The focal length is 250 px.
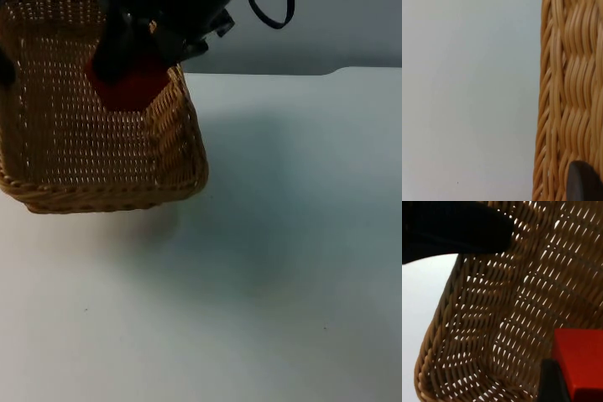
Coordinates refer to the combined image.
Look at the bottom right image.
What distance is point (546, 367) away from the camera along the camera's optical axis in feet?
0.34

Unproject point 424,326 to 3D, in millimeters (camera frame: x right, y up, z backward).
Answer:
(-113, -37, -380)

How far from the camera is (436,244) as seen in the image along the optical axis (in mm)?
145

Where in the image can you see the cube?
(601, 362)

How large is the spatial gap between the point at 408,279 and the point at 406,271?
0.02 m

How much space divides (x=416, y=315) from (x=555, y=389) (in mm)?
336

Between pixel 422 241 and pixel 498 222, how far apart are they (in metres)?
0.05

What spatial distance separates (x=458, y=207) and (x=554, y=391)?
0.11 m

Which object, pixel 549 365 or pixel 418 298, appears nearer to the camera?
pixel 549 365

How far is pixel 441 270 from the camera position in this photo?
15.27 inches

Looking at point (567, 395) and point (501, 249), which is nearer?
point (567, 395)

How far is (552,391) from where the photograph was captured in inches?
3.42

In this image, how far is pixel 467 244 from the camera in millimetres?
153

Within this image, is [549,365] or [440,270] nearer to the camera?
[549,365]

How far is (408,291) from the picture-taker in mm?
407

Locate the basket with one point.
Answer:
(505,326)

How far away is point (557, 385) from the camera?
0.298 ft

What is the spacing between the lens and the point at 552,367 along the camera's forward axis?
105 mm

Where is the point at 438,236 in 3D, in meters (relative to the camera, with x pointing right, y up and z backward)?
(-0.035, 0.036, -0.143)
